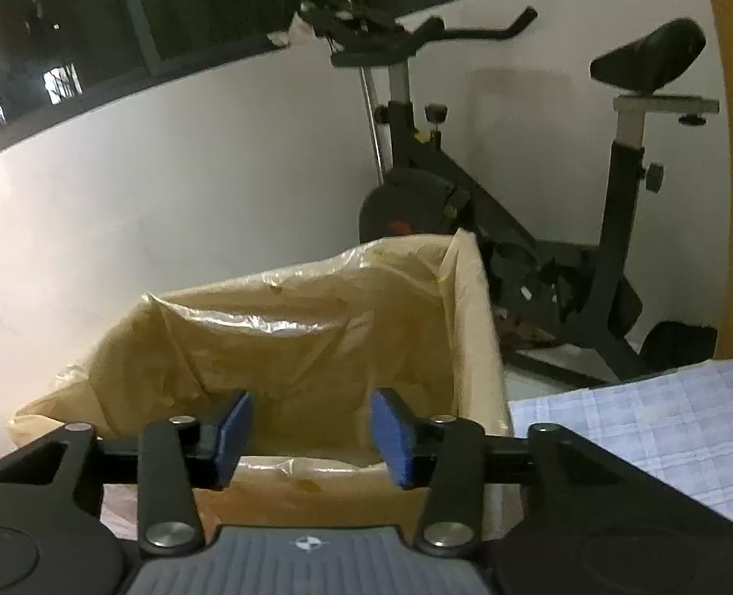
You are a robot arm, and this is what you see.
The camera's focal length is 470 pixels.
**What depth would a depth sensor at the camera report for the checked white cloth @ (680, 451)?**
34.5 cm

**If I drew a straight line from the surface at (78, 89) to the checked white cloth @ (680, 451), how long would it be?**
145.8 cm

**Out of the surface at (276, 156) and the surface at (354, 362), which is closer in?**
The surface at (354, 362)

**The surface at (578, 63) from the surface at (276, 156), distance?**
86.8 cm

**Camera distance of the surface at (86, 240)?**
101.2 cm

